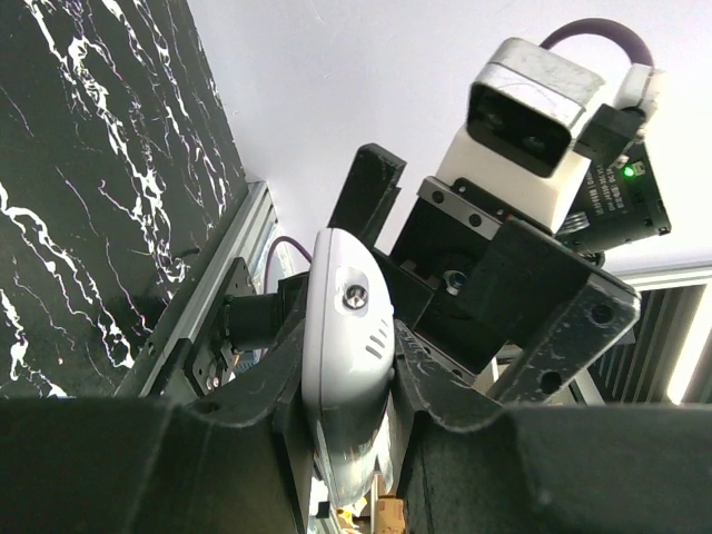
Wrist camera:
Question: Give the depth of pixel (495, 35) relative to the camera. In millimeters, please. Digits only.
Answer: 587

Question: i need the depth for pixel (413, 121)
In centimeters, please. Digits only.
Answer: 65.8

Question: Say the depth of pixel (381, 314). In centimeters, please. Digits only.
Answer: 9.6

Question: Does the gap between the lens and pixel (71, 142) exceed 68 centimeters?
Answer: no

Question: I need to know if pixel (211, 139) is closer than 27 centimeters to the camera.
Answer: no

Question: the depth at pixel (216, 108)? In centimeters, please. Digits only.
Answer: 56.5

